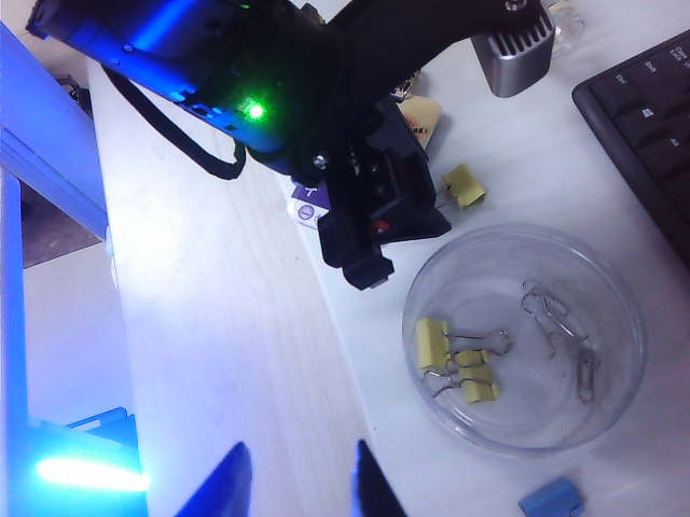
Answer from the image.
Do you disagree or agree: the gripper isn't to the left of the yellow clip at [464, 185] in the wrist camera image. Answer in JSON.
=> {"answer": "disagree"}
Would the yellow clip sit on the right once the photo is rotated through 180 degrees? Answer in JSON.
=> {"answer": "no"}
